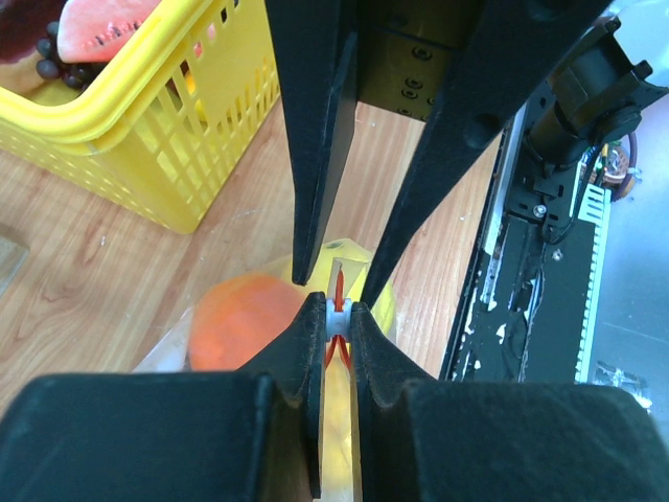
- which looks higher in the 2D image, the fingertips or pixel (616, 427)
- the fingertips
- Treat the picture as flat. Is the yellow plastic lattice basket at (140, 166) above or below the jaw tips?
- above
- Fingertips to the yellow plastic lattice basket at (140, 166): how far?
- 171 mm
